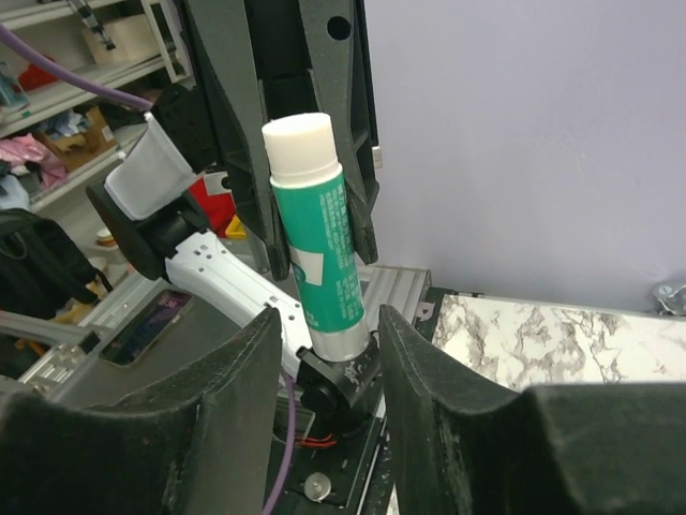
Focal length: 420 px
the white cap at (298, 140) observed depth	9.9 cm.
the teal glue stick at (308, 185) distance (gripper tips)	6.0 cm.
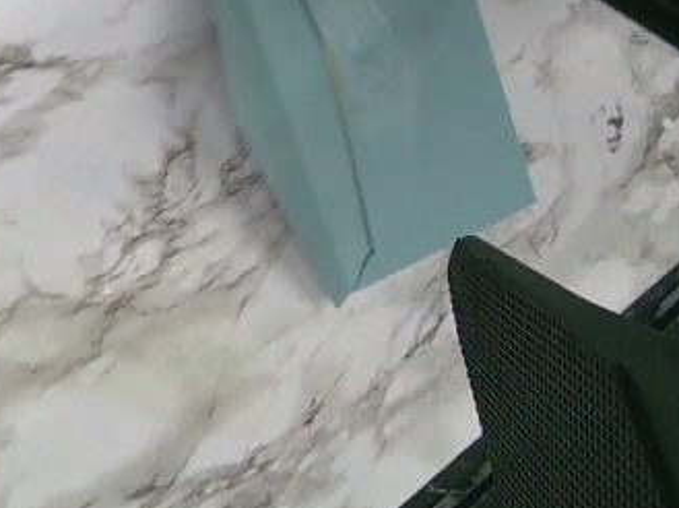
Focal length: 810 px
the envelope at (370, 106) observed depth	38.7 cm.
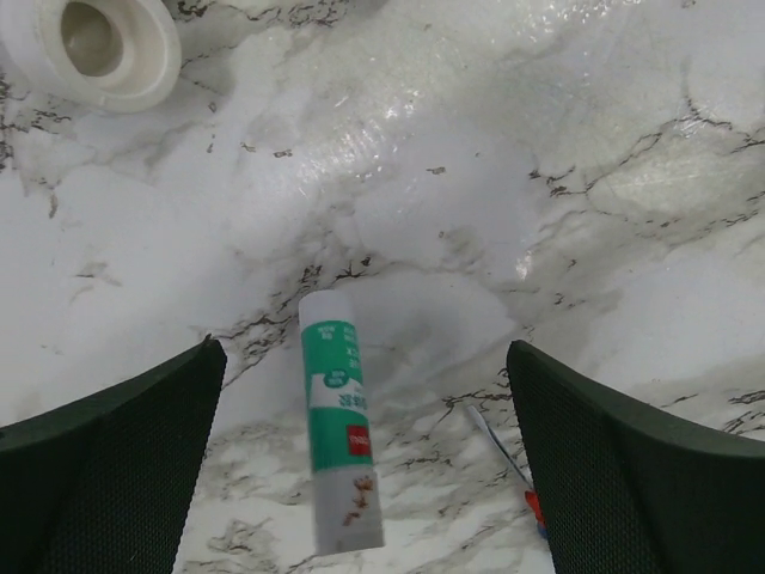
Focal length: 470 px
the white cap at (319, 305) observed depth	16.5 cm.
